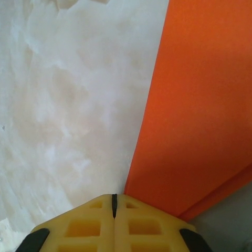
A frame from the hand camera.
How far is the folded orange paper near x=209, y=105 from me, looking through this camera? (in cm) about 6.6 cm
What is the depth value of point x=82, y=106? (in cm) about 10.4 cm
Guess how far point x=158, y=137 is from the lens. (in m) about 0.078 m
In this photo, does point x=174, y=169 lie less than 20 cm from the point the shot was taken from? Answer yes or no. yes
